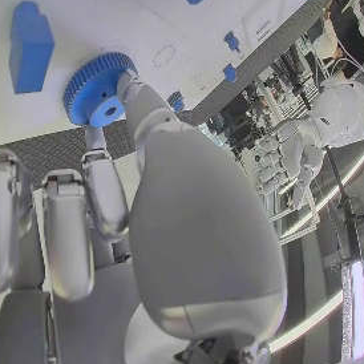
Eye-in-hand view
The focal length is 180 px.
Query: Range to the point at [262, 16], in inches?
Result: 7.2 inches
Query: What's the distance from my viewpoint to the point at [131, 41], in inches?
Result: 3.9 inches
Query: How far is the blue block seen at [32, 48] from me, looking through this camera, in inches?
Result: 1.5 inches
Query: the depth at the point at [63, 43], in inches?
Result: 2.6 inches
Query: Estimate depth: the point at [64, 73]. Measure in inches.
Result: 3.3 inches
Query: how far away is the point at [187, 103] from the camera in this shot
Measure in inches.
Result: 12.5 inches
Query: Tell me the distance from the viewpoint to the point at [180, 100]. Measure in inches.
Result: 8.8 inches
Query: Judging from the image, how far is the point at [29, 162] from the blue block seen at [32, 48], in inches?
Result: 6.0 inches
